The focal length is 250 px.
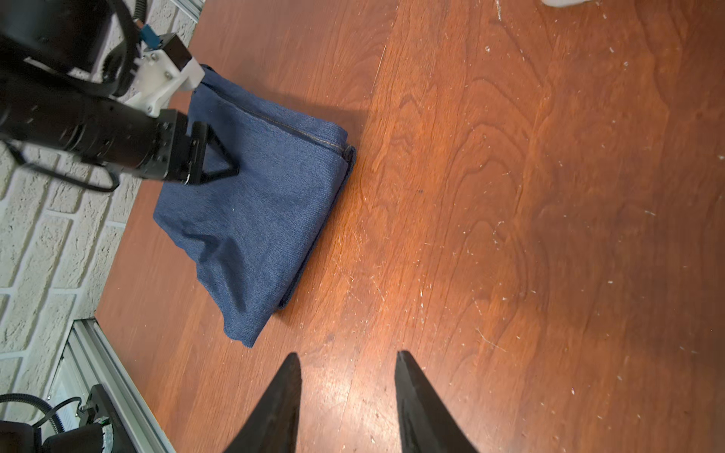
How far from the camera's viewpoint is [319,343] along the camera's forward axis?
235 millimetres

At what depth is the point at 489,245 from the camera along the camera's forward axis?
0.596ft

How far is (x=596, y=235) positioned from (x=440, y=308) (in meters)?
0.10

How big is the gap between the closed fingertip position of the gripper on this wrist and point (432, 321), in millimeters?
117

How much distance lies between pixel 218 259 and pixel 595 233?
1.100 ft

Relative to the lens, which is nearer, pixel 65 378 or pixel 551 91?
pixel 551 91

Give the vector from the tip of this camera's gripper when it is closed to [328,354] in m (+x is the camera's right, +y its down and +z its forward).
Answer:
(-0.017, 0.061, 0.134)

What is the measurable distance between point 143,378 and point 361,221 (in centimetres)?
40.8

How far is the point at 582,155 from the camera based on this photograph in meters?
0.17

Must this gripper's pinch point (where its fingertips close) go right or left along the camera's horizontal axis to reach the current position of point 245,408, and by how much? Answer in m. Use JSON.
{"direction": "left", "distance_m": 0.107}

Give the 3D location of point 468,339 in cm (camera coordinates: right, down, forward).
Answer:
(8.3, 7.7, 17.6)

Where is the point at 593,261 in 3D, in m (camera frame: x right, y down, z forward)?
(0.146, 0.023, 0.152)

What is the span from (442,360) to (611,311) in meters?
0.10

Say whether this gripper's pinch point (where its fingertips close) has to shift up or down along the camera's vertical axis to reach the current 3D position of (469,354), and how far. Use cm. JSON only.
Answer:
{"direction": "down", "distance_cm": 3.5}

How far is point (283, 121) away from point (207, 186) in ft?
0.47

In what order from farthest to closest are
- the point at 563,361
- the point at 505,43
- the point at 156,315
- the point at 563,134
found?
1. the point at 156,315
2. the point at 505,43
3. the point at 563,134
4. the point at 563,361

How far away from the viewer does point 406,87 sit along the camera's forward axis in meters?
0.25

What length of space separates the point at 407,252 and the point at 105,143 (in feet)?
0.93

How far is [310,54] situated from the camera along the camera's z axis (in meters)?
0.34

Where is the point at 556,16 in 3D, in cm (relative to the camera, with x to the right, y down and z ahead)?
(15.6, -14.5, 19.1)

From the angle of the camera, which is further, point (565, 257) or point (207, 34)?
point (207, 34)

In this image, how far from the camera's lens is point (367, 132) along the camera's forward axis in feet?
0.85

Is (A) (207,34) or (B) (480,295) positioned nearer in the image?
(B) (480,295)

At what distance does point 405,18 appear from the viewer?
0.27 metres

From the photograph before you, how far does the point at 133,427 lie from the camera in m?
0.36

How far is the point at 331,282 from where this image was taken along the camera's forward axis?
0.796 ft

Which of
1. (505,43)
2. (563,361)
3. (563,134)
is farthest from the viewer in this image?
(505,43)
